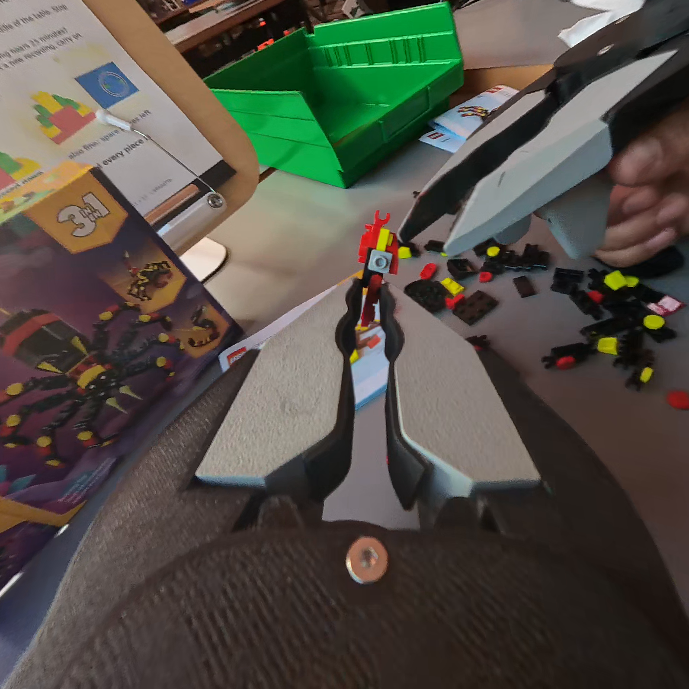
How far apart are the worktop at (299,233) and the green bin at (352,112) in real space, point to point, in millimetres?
292 mm
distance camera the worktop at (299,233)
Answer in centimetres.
34.7 cm
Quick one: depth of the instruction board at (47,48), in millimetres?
239 mm
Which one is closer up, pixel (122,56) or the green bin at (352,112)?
pixel (122,56)
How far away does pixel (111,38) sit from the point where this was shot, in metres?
0.256 m
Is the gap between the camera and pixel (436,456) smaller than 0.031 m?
no
